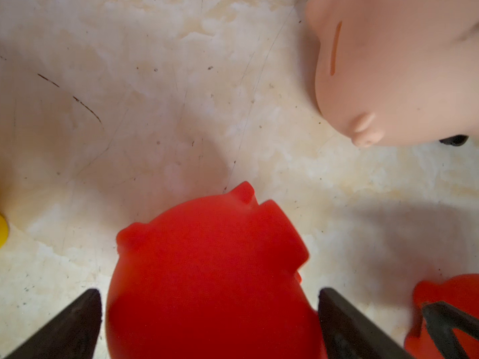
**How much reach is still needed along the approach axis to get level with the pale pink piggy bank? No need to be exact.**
6 cm

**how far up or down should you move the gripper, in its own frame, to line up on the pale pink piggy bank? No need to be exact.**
8 cm up

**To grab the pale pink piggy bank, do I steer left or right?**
Right

